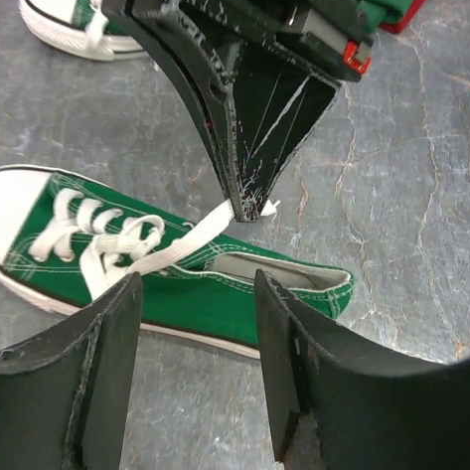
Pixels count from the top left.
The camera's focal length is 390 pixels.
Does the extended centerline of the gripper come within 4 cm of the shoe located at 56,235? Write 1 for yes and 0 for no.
0

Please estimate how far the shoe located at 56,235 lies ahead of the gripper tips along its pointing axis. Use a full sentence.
Along the gripper's pointing direction, the shoe located at 56,235 lies ahead of the fingertips by 6.7 cm.

